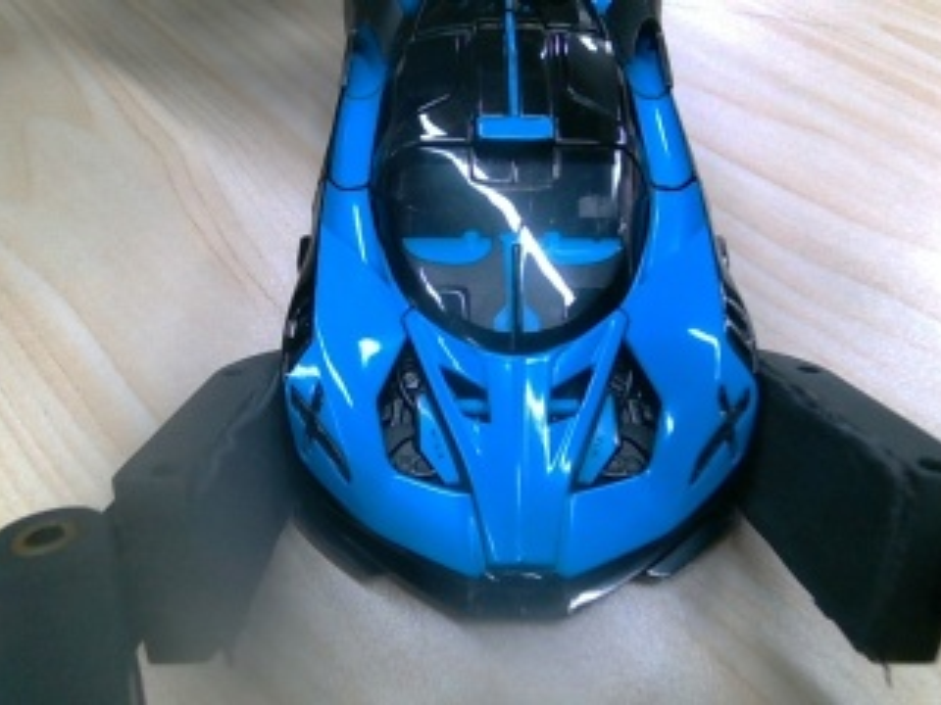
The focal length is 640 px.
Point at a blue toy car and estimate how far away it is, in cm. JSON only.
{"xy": [521, 398], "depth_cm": 7.6}
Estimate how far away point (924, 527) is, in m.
0.061
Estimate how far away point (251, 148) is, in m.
0.144
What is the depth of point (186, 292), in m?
0.124
